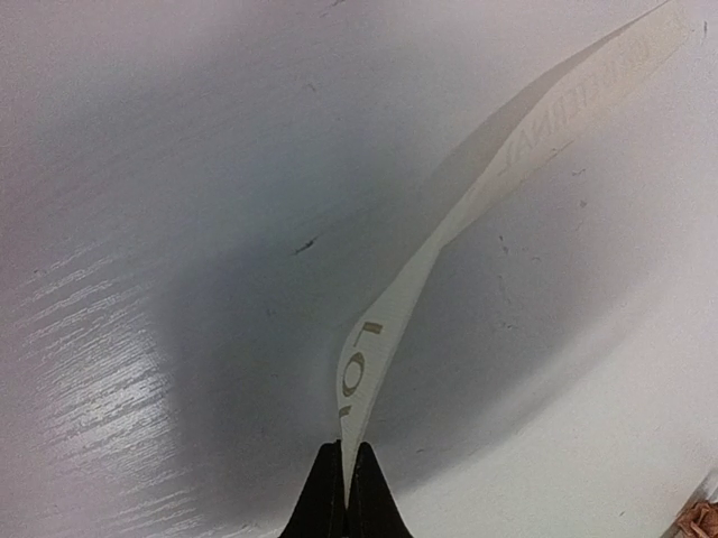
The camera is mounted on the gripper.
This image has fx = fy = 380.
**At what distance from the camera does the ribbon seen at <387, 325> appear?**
Estimated at 10 centimetres.

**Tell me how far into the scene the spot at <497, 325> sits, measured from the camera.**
I'd estimate 11 centimetres.

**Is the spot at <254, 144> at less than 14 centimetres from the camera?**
Yes

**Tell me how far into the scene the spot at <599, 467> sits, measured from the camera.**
I'd say 14 centimetres.

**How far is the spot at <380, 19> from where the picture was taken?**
Estimated at 9 centimetres.

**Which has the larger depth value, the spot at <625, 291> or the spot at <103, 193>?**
The more distant is the spot at <625, 291>.

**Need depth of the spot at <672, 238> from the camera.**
Around 13 centimetres.

